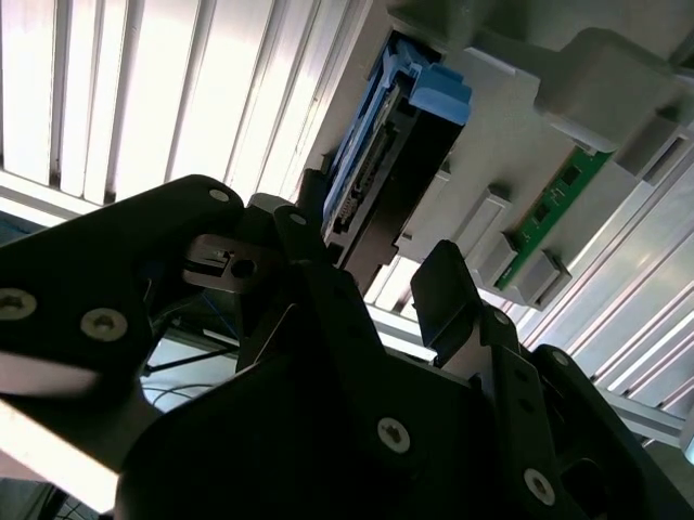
Relative to the camera, is point (553, 48) farther off than point (620, 229)? Return JSON. Answer: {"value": false}
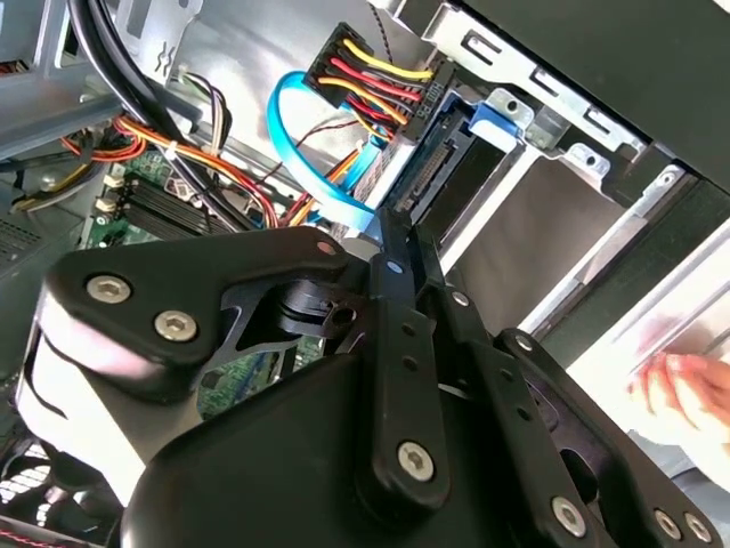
Relative to the camera, is point (617, 242) farther off than point (651, 305)? Return JSON. Answer: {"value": false}
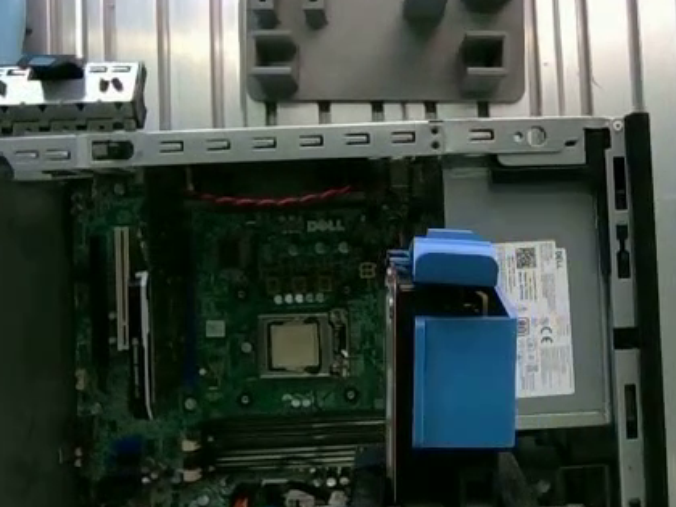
Relative to the camera, is point (428, 152) farther off than point (375, 375)? Return JSON. Answer: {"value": false}
